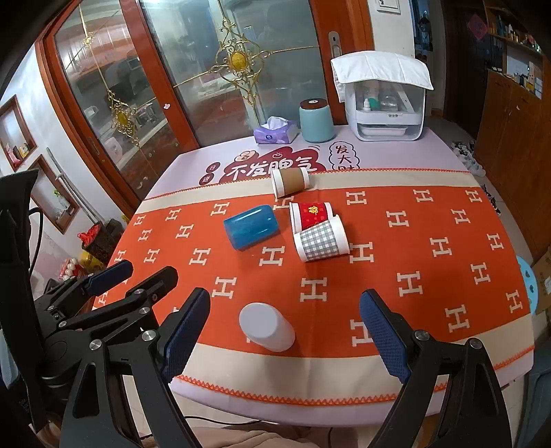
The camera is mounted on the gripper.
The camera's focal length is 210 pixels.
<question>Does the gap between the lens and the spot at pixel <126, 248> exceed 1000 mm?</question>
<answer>no</answer>
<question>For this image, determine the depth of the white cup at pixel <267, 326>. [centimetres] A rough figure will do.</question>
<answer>25 cm</answer>
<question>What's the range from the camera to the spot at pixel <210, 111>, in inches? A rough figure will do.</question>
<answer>30 in</answer>
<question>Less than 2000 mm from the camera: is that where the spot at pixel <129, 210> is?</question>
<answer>yes</answer>
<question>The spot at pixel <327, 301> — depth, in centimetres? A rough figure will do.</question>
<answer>35 cm</answer>
